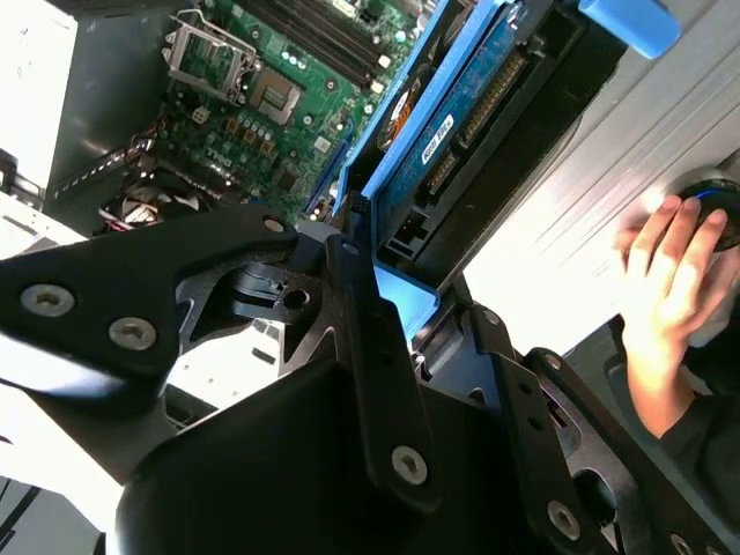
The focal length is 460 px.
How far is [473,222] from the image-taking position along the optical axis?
5.11 inches

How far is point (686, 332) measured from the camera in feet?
1.485

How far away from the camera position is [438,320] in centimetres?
13.6

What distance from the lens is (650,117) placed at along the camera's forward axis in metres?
0.399

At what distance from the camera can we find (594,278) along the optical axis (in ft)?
1.615

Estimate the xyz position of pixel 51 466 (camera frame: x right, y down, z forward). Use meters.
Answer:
(-0.046, 0.028, 0.065)

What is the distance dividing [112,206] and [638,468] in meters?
0.369

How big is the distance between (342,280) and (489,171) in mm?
52

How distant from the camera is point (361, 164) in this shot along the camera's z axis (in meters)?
0.200

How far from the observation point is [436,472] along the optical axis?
0.219 feet

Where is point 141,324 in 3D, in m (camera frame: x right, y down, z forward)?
(-0.034, 0.007, 0.069)

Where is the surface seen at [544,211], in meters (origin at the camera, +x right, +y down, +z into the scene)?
(0.177, -0.064, 0.459)

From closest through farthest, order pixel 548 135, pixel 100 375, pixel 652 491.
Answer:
pixel 100 375, pixel 652 491, pixel 548 135

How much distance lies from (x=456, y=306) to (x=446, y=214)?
2.7cm

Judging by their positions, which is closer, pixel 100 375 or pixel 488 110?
pixel 100 375

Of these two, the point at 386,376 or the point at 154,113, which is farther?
the point at 154,113

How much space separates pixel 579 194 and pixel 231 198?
13.73 inches

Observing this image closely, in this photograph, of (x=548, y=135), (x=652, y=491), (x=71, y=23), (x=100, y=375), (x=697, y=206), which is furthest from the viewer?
(x=697, y=206)

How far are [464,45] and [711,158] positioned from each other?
402 mm

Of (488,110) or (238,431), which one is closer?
(238,431)

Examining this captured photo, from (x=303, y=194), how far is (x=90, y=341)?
0.412 metres

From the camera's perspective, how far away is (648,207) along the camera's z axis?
442 mm

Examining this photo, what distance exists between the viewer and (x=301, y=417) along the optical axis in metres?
0.072
